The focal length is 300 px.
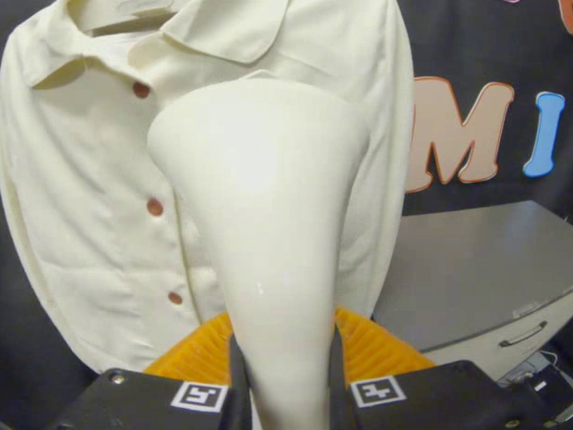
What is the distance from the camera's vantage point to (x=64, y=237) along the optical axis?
21.6cm

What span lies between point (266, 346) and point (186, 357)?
30 mm

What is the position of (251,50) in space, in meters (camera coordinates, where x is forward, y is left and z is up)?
(0.169, 0.024, 0.125)

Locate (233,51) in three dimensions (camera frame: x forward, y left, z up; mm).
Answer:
(167, 36, 123)

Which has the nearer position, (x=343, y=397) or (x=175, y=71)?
(x=343, y=397)

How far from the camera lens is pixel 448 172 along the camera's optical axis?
2.037ft

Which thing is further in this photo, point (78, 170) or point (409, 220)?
point (409, 220)

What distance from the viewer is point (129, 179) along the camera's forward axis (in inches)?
7.86

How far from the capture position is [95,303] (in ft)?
0.813

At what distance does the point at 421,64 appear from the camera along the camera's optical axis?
19.14 inches

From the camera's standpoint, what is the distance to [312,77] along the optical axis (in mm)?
186

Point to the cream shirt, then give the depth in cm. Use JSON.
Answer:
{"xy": [100, 208], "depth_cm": 20.9}

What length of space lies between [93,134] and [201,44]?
11.2 cm

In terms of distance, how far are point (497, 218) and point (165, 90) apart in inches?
29.93

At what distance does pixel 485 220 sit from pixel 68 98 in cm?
79.2

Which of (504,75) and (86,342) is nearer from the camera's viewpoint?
(86,342)

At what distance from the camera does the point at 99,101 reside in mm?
173

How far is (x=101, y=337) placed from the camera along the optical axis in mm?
273

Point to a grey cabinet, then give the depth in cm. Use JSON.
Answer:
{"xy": [496, 272], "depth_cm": 40.8}

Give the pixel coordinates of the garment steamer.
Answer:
(265, 208)
